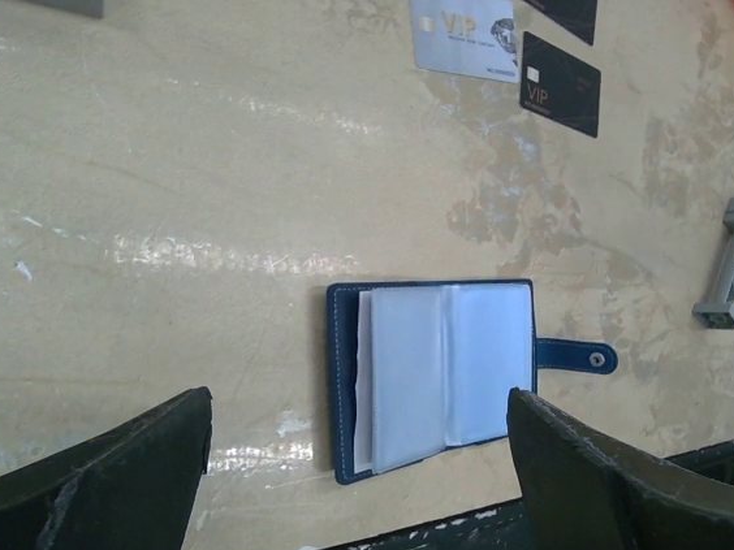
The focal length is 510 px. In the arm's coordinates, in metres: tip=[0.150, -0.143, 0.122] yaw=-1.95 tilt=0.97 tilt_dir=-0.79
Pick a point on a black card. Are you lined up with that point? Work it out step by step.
Black card: at (561, 85)
Where the gripper would land if lowered vertically: (246, 368)
Offset right in the picture ≈ 0.225 m
Offset up in the picture ≈ 0.195 m
Picture right, in the arm's axes = (cos(yaw), sin(yaw)) = (cos(-1.95), sin(-1.95)) = (-0.370, -0.929)
Picture up, in the arm's axes = (-sin(yaw), cos(yaw)) = (0.929, -0.370)
Move = offset right × picture right + offset up × picture up = 0.225 × (-0.370, -0.929) + 0.195 × (0.929, -0.370) = (0.098, -0.281) m
New position = tip + move = (0.150, -0.143) + (0.098, -0.281) = (0.248, -0.424) m
Distance to move = √(0.098² + (-0.281)²) = 0.298 m
Lined up (within 0.02 m)? 0.298 ≥ 0.02, so no
